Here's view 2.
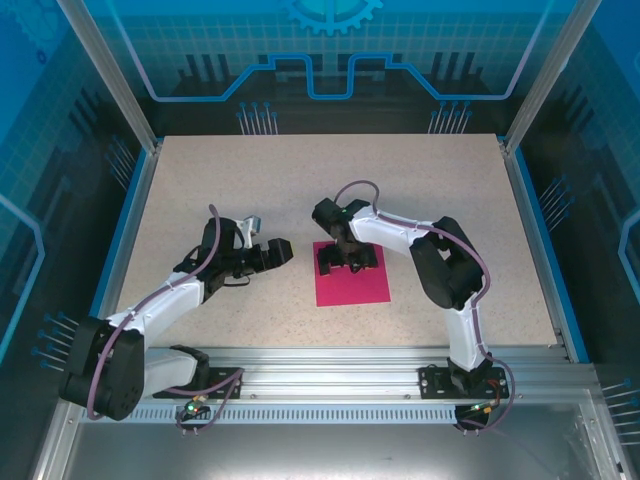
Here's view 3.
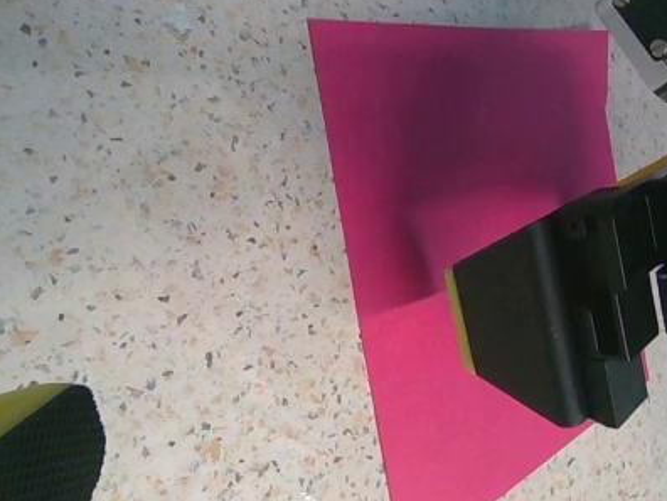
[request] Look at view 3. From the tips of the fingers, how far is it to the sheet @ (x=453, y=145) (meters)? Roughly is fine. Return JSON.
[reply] {"answer_m": 0.18}
